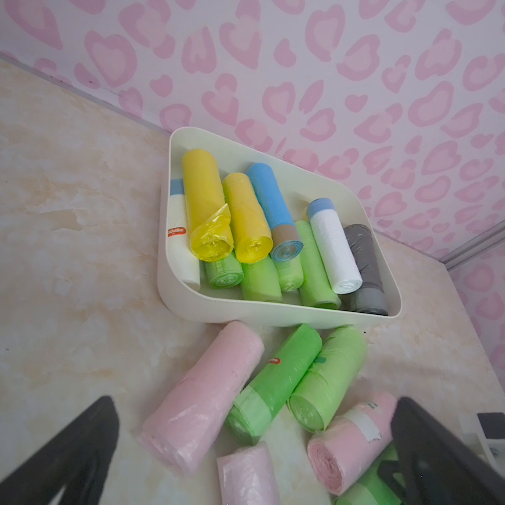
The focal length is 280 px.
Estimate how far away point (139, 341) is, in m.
0.29
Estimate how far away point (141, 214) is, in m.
0.38
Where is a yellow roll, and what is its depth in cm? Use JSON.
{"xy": [208, 209], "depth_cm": 32.7}
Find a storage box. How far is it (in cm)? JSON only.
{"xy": [208, 306], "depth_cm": 28.6}
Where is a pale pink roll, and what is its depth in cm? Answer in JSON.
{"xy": [180, 430], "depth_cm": 23.1}
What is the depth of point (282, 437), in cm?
31.4
